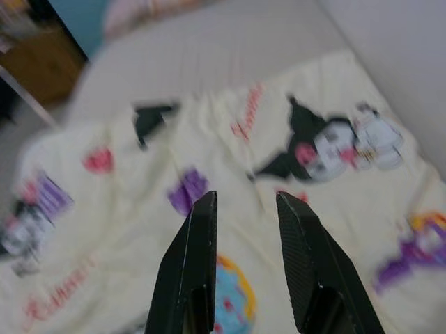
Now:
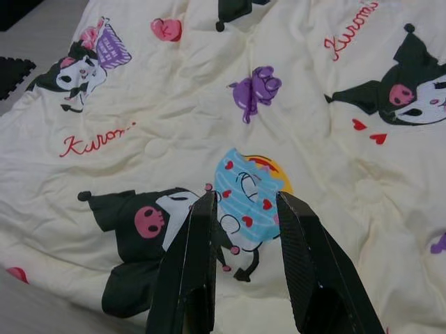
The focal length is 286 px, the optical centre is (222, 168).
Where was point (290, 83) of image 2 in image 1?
[216, 176]
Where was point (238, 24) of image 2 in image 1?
[159, 139]
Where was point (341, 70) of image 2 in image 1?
[253, 150]
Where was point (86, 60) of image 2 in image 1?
[32, 217]
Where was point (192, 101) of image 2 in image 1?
[138, 223]
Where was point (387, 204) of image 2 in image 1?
hidden
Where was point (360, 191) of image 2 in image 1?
hidden
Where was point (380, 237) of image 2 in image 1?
hidden
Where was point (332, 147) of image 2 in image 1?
[268, 223]
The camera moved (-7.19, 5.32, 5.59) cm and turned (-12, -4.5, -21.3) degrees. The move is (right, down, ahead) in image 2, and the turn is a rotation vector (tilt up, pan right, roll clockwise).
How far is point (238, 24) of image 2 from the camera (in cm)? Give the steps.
Match in image 1: (159, 139)
Lens distortion: small
Without the rotation = (159, 139) rotated by (12, 4.5, 21.3) degrees = (206, 60)
Parallax in y = 60 - 24 = 36 px
Pixels from centre = 60 - 168 = -108 px
Depth = (focal length · move down - pixels from centre · move ahead) / parallax = (286 · 5.32 - (-108) · 5.59) / 36 = (1521.52 - (-603.72)) / 36 = 2125.24 / 36 = 59.0 cm
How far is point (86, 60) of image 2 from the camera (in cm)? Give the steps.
Match in image 1: (32, 217)
Lens distortion: small
Without the rotation = (32, 217) rotated by (12, 4.5, 21.3) degrees = (67, 92)
Parallax in y = 92 - 60 = 32 px
Pixels from centre = 92 - 168 = -76 px
Depth = (focal length · move down - pixels from centre · move ahead) / parallax = (286 · 5.32 - (-76) · 5.59) / 32 = (1521.52 - (-424.84)) / 32 = 1946.36 / 32 = 60.8 cm
